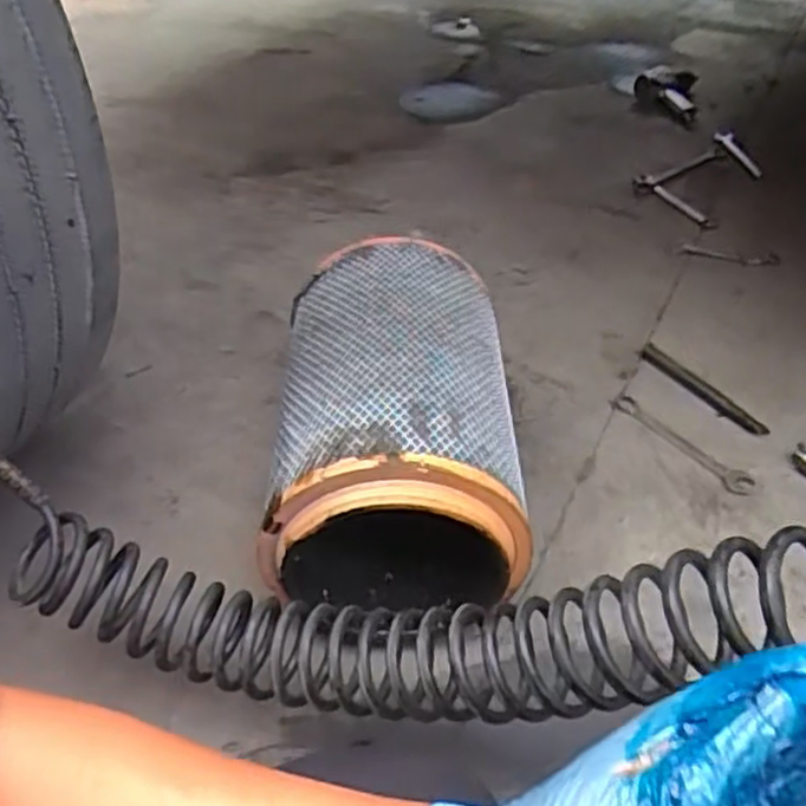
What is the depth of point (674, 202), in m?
1.646
